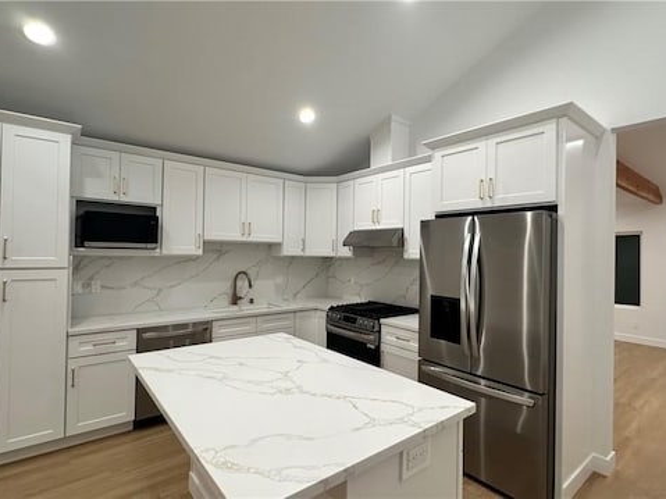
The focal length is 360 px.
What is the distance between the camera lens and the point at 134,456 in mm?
2684

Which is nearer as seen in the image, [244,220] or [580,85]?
[580,85]

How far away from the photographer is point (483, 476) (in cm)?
229

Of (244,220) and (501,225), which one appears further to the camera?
(244,220)

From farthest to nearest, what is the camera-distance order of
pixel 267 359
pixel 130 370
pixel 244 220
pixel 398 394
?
pixel 244 220
pixel 130 370
pixel 267 359
pixel 398 394

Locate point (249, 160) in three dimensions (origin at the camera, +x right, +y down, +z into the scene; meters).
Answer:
(-0.90, -0.97, 4.00)

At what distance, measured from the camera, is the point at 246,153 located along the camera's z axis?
152 inches

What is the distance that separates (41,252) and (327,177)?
278 centimetres

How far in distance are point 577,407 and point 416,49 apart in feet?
9.40

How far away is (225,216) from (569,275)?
9.90ft

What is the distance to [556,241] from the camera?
2072 mm

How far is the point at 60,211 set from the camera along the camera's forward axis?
106 inches

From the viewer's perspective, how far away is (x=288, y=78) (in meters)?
2.99

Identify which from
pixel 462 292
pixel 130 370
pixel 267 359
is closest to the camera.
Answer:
pixel 267 359

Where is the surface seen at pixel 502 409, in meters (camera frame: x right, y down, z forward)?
(1.04, 0.98, 2.18)

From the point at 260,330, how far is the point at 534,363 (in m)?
2.51

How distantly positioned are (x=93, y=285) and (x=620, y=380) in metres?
5.86

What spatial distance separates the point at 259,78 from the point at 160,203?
142cm

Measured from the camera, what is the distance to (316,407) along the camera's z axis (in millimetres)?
1311

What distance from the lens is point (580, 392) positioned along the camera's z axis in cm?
231

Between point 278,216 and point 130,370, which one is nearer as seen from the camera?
point 130,370

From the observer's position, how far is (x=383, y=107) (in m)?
3.52

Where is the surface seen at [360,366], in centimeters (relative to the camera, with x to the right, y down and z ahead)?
(14, 58, 181)
